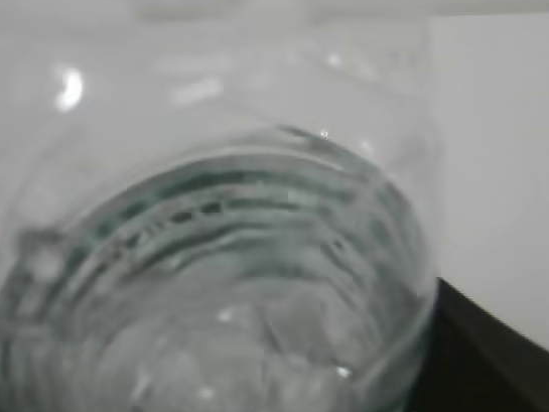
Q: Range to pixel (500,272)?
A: 16.5 cm
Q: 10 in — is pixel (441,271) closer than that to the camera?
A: yes
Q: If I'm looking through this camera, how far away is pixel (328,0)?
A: 35.3 cm
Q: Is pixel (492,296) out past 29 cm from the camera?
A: no
